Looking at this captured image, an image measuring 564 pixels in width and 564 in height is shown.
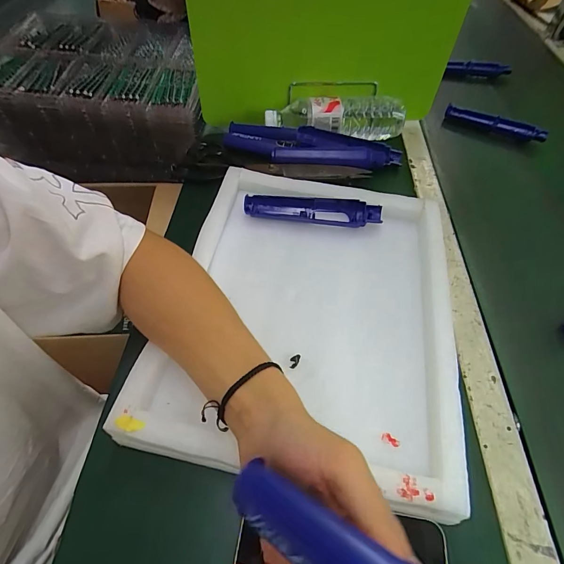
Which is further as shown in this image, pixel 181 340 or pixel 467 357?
pixel 467 357

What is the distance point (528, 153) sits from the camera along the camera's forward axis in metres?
0.62

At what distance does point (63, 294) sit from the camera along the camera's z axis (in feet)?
1.04

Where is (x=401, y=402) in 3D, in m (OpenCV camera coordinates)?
(0.111, 0.112, 0.332)

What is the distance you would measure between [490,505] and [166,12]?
60.08 inches

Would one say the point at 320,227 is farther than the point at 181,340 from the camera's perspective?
Yes

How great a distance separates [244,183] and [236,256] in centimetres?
11.3

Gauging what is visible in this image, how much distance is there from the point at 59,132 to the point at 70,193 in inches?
29.68

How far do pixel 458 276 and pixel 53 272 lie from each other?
1.439 ft

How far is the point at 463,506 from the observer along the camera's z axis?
10.24 inches

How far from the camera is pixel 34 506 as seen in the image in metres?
0.40

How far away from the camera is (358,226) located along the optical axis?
45.6cm

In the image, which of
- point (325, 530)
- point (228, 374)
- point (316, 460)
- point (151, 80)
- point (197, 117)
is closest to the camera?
point (325, 530)

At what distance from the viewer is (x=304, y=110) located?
56.5 centimetres

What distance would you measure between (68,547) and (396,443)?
27.2 cm

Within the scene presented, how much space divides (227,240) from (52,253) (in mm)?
199

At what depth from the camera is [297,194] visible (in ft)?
1.53

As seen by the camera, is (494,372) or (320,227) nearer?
(494,372)

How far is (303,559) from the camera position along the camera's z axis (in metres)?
0.16

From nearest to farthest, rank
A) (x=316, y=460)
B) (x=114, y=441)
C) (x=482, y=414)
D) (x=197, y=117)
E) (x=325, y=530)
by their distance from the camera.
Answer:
1. (x=325, y=530)
2. (x=316, y=460)
3. (x=114, y=441)
4. (x=482, y=414)
5. (x=197, y=117)

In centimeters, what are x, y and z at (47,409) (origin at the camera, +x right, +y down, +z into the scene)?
(-25.7, 14.0, 39.1)

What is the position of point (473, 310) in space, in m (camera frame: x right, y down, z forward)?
(0.223, 0.033, 0.417)

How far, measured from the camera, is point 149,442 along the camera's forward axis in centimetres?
27.9
